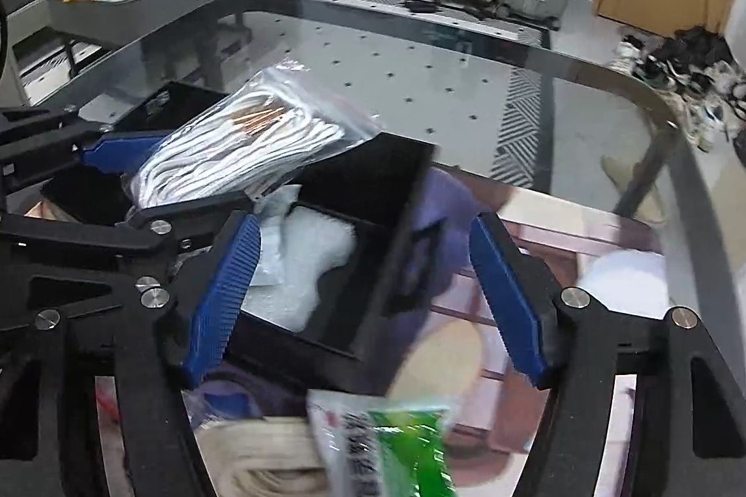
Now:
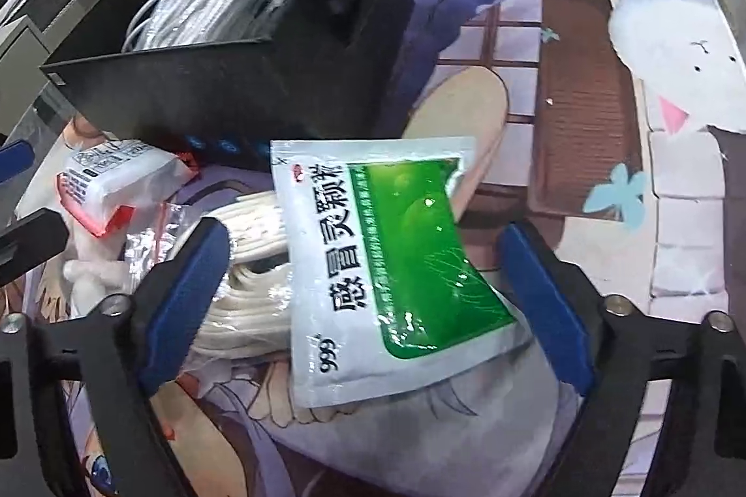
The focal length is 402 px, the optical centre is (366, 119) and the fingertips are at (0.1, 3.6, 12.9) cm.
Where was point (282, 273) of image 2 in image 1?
[310, 486]
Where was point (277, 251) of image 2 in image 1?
[302, 466]
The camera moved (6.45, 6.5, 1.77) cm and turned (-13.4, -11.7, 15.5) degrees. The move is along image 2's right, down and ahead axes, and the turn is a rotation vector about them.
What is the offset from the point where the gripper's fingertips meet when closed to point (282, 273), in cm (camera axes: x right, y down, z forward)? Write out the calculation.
Match in image 1: (310, 486)
Lens distortion: too large to triangulate
Estimated depth ≈ 11.3 cm
Right of the camera ≈ -2.5 cm
Down from the camera ≈ 4.6 cm
Offset = (right, down, depth) - fingertips = (-2.5, 4.6, 11.3) - (0.1, 3.6, 12.9) = (-2.6, 1.0, -1.6) cm
Would the fingertips close on that exact spot? maybe
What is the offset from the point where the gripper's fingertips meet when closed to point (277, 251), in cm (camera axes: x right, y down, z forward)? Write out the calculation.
Match in image 1: (302, 466)
Lens distortion: too large to triangulate
Estimated depth ≈ 12.2 cm
Right of the camera ≈ -2.8 cm
Down from the camera ≈ 4.2 cm
Offset = (right, down, depth) - fingertips = (-2.8, 4.2, 12.2) - (0.1, 3.6, 12.9) = (-2.9, 0.6, -0.7) cm
Would the fingertips close on that exact spot? maybe
